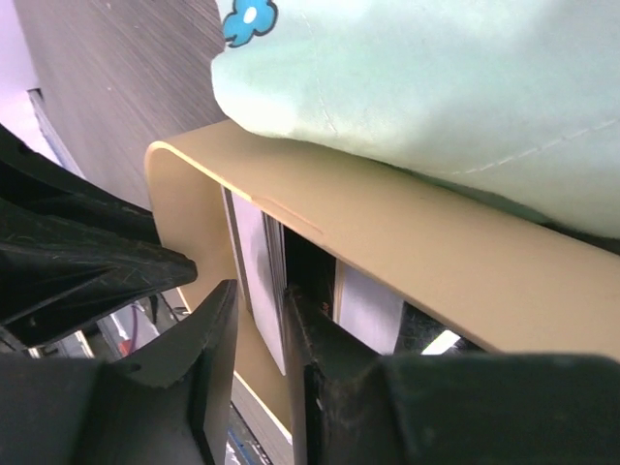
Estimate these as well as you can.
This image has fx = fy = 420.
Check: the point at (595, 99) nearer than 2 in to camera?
no

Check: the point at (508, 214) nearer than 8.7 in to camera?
yes

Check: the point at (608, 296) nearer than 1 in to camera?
no

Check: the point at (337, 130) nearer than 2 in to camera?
no

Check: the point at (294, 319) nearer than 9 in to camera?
yes

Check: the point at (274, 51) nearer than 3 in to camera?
no

